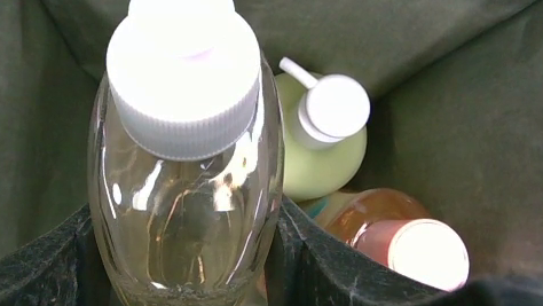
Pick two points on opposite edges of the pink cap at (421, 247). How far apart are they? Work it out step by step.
Actual size ~ 4.0 cm
Opposite edges: (369, 226), (468, 267)
Apparent size = sqrt((468 - 369)**2 + (267 - 226)**2) = 107 px
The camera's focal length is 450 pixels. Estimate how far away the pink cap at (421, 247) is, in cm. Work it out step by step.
Depth = focal length * actual size / apparent size = 450 * 4.0 / 107 = 16.8 cm
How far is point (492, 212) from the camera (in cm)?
16.1
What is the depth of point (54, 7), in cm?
17.6
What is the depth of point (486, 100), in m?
0.17
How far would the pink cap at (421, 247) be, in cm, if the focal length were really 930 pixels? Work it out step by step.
Depth = focal length * actual size / apparent size = 930 * 4.0 / 107 = 34.8 cm
